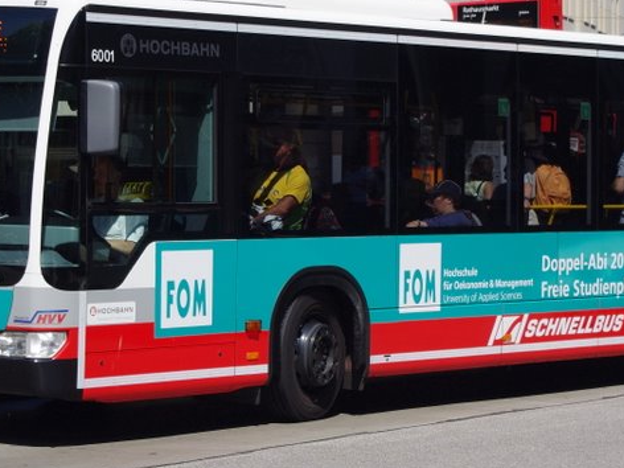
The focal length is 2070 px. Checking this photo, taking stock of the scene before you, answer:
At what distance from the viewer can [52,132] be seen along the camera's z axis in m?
12.0

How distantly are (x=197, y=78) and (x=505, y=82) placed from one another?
3.28m

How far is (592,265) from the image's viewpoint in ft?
53.1

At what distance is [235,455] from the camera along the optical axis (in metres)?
12.0

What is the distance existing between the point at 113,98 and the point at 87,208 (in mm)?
709

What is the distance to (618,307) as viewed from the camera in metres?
16.4

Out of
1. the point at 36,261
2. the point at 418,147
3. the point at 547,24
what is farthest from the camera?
the point at 547,24

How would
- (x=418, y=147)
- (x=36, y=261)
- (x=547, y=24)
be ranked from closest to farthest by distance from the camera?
(x=36, y=261), (x=418, y=147), (x=547, y=24)

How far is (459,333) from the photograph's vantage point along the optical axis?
49.1ft

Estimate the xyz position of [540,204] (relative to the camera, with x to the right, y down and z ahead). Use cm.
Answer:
(173, -23, 1570)

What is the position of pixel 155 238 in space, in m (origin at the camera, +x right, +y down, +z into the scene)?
(-0.95, 0.03, 12.57)

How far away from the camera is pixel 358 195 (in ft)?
46.3

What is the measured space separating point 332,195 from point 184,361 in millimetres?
1777

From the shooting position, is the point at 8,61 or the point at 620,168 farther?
the point at 620,168

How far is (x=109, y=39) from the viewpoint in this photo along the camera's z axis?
12318mm

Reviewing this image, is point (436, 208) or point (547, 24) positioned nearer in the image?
point (436, 208)

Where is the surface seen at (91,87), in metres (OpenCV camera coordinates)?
(-1.26, -0.83, 11.80)

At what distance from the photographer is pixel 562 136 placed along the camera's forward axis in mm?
15895

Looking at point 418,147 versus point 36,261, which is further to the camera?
point 418,147

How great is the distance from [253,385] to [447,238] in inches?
87.8

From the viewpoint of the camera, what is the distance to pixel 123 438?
1325 centimetres

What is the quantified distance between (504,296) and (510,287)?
0.10 m

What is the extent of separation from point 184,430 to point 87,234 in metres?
2.06
